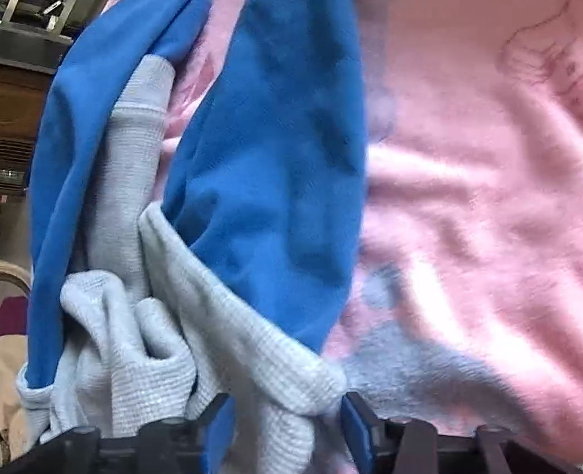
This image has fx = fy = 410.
camera-nearest of point 559,393 and point 62,445:
point 62,445
camera range to point 454,176:
13.2 centimeters
farther from lens, point 14,97 or point 342,300:
point 14,97
point 69,346 range from camera:
25.2 centimeters
depth reading for point 510,382:
10.4 centimeters
3D dist point 559,393 to point 510,382:
1.6 centimeters
